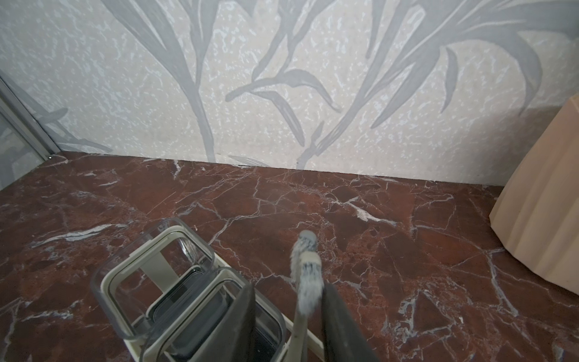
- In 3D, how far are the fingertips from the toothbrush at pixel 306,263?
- Roughly 21 mm.
